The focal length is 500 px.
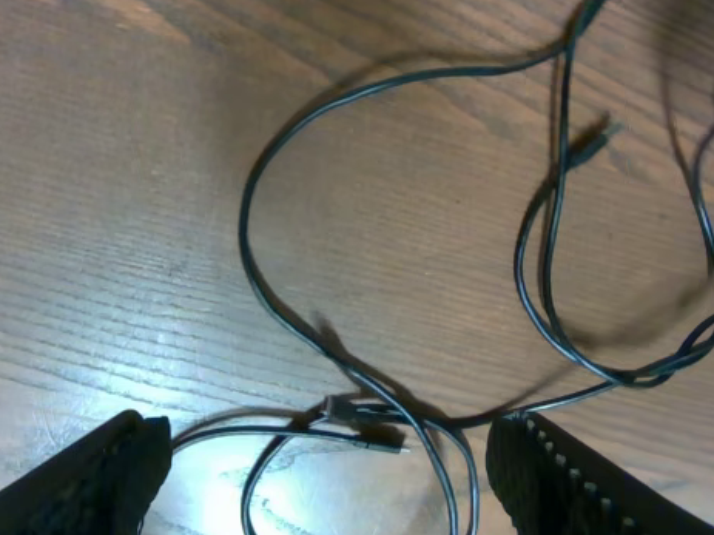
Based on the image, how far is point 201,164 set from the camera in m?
0.244

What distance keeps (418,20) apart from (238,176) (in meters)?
0.124

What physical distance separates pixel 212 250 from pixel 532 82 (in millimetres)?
197

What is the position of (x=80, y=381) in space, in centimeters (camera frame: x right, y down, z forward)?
(-13.8, 5.7, 24.2)

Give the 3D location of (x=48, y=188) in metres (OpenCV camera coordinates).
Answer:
(-0.146, -0.037, 0.228)

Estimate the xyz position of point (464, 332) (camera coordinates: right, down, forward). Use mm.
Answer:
(61, 37, 291)

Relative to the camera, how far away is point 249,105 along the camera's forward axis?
0.806 ft

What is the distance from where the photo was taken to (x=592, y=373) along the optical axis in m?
0.315

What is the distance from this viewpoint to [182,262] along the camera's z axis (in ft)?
0.811

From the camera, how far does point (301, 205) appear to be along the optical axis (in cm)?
25.8

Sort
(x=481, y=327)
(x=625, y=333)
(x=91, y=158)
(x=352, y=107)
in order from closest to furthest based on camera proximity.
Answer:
(x=91, y=158) → (x=352, y=107) → (x=481, y=327) → (x=625, y=333)

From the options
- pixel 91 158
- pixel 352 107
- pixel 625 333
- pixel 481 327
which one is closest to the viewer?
pixel 91 158

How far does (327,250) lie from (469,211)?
83 mm

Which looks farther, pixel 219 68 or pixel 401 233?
pixel 401 233

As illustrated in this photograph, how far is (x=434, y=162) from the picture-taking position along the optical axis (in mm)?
273

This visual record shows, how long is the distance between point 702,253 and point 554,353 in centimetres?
11.8

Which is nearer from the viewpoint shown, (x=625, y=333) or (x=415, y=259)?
(x=415, y=259)

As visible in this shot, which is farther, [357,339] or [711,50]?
[711,50]

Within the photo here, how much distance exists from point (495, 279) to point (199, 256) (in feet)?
0.539

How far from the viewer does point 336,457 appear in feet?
0.921

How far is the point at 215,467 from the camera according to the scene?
0.265m

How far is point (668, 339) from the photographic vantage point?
326 mm

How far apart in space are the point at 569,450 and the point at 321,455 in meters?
0.219
